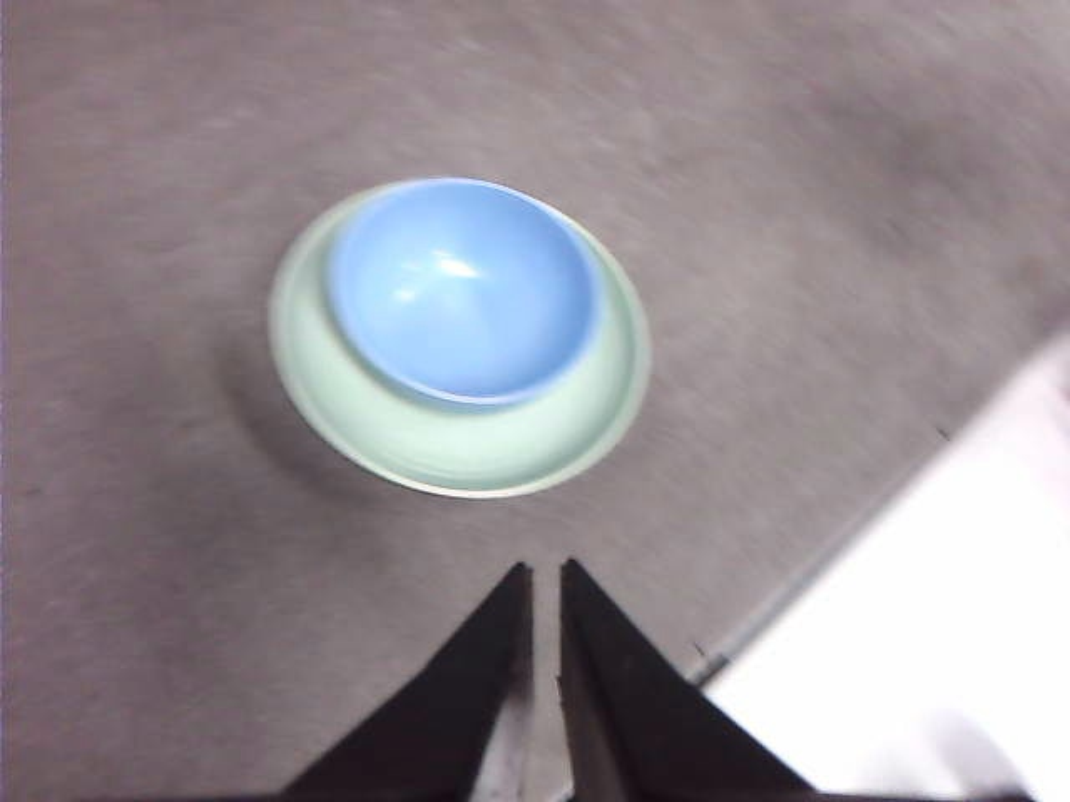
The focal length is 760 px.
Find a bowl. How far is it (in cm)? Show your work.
Location: (460, 288)
Edge pixels: (328, 257), (596, 324)
Apparent size = √((596 − 328)² + (324 − 257)²) = 276 px
Actual size ≈ 14.5 cm
Distance from the camera = focal length × actual size ÷ apparent size = 760 × 14.5 ÷ 276 = 39.9 cm
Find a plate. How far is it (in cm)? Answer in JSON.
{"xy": [485, 460], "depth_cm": 39.9}
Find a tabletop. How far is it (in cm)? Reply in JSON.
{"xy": [151, 552], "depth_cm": 35.3}
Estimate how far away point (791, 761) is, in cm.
36.7
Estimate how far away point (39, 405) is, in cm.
37.3
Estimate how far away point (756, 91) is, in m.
0.585
